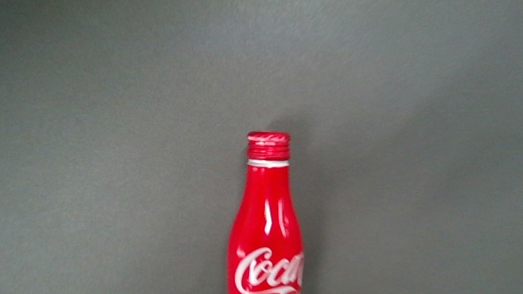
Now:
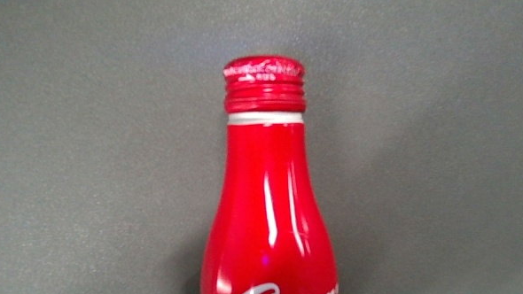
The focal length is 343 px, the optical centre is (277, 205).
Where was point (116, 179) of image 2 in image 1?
[176, 187]
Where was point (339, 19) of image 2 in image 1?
[312, 100]
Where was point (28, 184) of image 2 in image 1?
[124, 187]
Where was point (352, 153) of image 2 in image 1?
[316, 178]
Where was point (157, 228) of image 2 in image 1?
[199, 217]
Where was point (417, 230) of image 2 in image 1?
[354, 225]
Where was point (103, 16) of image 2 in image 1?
[175, 93]
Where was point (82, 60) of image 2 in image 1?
[162, 118]
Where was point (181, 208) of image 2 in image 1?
[213, 205]
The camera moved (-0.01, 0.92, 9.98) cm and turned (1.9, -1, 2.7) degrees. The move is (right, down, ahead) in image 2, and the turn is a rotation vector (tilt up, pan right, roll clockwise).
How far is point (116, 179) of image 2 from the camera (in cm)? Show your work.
Same point in image 1: (176, 187)
Lens distortion: small
With the camera's turn undone = (176, 187) rotated by (-1.9, 1, -2.7) degrees = (182, 203)
Shift in x = 182 - 116 = 66 px
Pixels from centre = 182 - 277 = -95 px
Depth = (focal length * move right - pixels from centre * move ahead) / shift = (343 * (-0.01) - (-95) * 9.98) / 66 = (-3.43 - (-948.1)) / 66 = 944.67 / 66 = 14.3 cm
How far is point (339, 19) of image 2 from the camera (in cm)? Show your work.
Same point in image 1: (312, 100)
Lens distortion: small
With the camera's turn undone = (312, 100) rotated by (-1.9, 1, -2.7) degrees = (313, 110)
Shift in y = 110 - 19 = 91 px
Pixels from centre = 110 - 205 = -95 px
Depth = (focal length * move down - pixels from centre * move ahead) / shift = (343 * 0.92 - (-95) * 9.98) / 91 = (315.56 - (-948.1)) / 91 = 1263.66 / 91 = 13.9 cm
